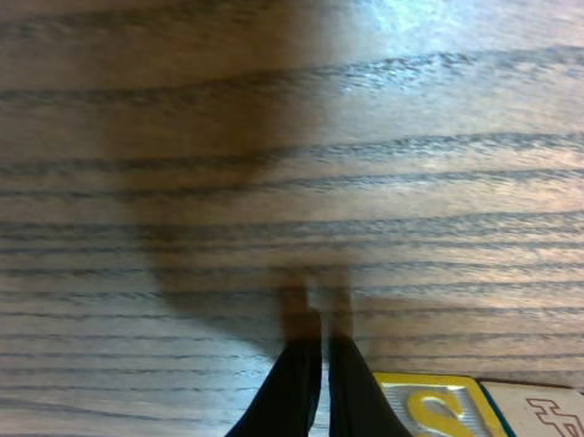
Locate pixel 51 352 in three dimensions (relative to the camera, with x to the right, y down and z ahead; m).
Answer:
(-0.054, 0.030, 0.091)

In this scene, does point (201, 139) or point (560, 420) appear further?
point (560, 420)

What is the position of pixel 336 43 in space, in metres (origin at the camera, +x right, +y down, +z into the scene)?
(0.008, -0.030, 0.067)

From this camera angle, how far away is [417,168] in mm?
78

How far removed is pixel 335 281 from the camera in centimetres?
8.8

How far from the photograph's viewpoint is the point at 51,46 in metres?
0.066

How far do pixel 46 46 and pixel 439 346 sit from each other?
102mm

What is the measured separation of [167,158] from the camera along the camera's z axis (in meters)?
0.074

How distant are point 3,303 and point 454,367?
0.345ft

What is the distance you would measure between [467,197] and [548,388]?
0.218 ft

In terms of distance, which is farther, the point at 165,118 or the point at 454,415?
the point at 454,415

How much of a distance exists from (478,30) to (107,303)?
9.0 centimetres

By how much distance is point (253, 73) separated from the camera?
69 mm

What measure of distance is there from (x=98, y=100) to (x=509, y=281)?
93 mm

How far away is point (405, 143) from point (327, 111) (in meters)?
0.016

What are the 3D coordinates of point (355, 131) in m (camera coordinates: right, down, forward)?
(0.012, -0.016, 0.074)

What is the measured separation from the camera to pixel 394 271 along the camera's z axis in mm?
87

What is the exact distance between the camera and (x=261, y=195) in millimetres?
78

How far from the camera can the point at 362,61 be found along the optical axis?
0.069 metres

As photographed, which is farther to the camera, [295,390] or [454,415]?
[454,415]

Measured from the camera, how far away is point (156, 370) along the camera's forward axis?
9.5cm
